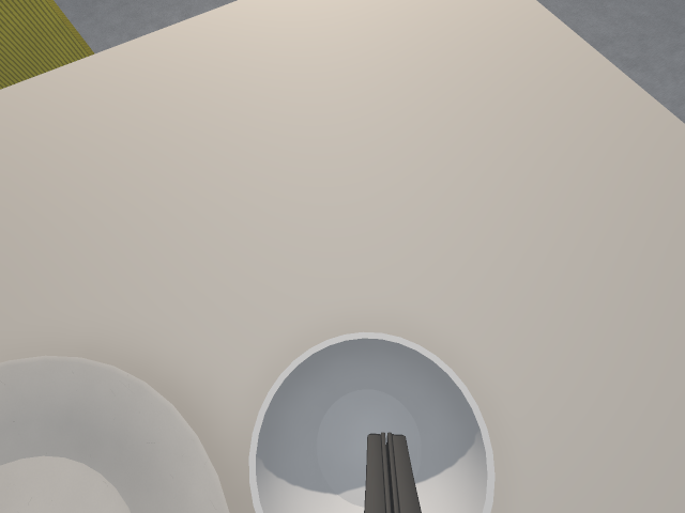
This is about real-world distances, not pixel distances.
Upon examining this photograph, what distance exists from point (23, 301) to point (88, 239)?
56 millimetres

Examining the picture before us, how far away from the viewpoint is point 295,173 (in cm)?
26.5

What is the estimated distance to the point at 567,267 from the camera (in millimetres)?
224

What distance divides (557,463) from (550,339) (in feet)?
0.211

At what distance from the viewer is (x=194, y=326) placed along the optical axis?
225 millimetres

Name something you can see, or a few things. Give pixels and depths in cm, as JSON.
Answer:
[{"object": "bowl", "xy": [360, 402], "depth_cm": 19.8}]

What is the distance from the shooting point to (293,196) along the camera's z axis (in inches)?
10.14

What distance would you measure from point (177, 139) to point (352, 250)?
172 mm

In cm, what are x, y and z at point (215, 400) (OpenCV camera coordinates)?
(-7.4, 8.4, 20.7)

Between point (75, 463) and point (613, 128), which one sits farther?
point (613, 128)

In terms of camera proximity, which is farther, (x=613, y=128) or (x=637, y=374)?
(x=613, y=128)

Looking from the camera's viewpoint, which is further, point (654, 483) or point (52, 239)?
point (52, 239)

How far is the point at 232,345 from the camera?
0.218 metres

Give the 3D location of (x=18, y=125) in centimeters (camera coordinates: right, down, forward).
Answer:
(-27.4, -11.1, 30.2)

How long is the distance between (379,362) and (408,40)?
0.913ft

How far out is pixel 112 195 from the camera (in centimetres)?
26.8

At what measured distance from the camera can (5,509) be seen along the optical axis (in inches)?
7.42

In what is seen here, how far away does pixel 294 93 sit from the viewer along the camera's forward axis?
0.297 metres
